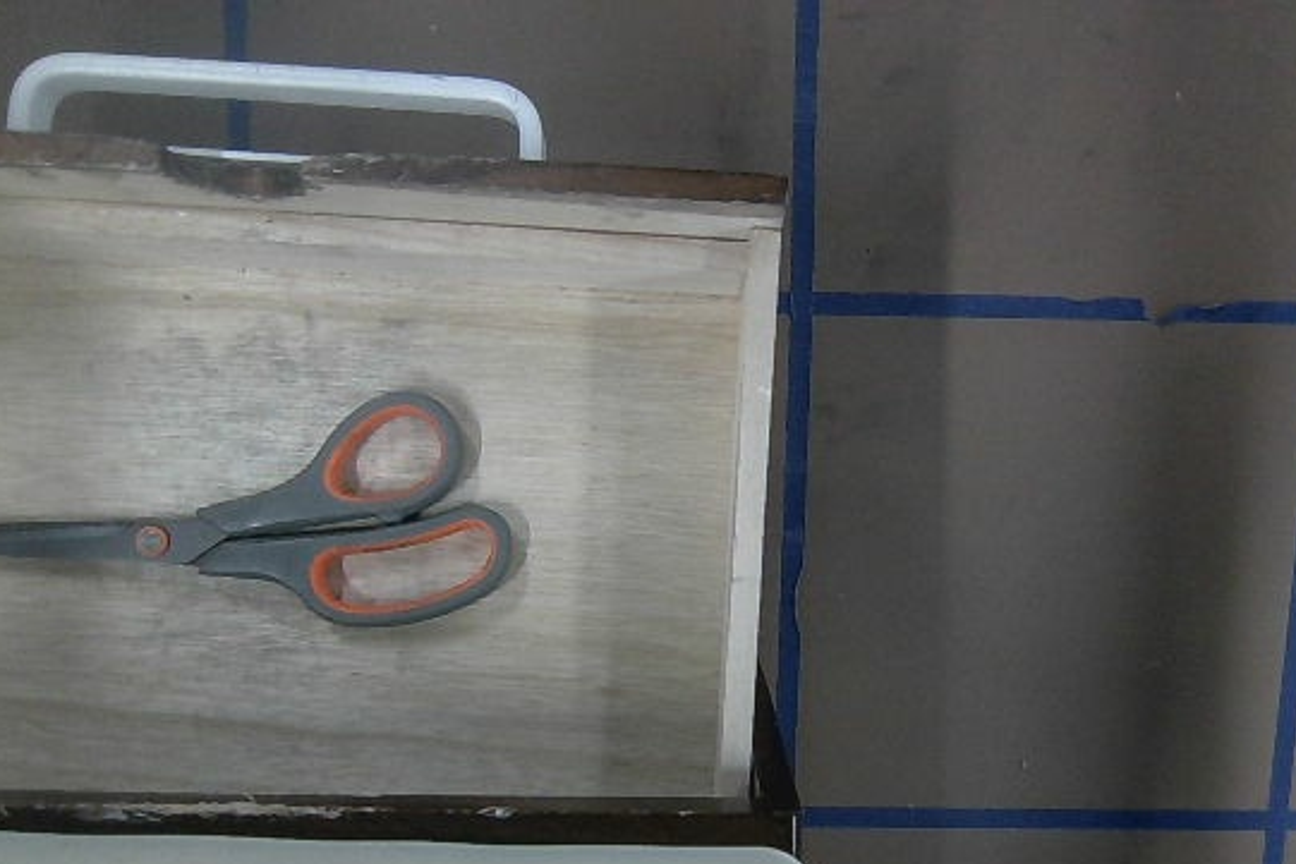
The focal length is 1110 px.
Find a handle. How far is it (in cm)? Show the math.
Position in the image: (324, 496)
Edges: (275, 532), (454, 417)
Size in pixels = √((454 - 275)² + (532 - 417)²) = 213 px
Real size ≈ 7.2 cm
Distance = focal length · real size / size in pixels = 1110 · 7.2 / 213 = 37.5 cm
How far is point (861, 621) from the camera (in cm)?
51.7
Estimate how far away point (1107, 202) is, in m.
0.490
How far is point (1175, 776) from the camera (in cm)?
53.3
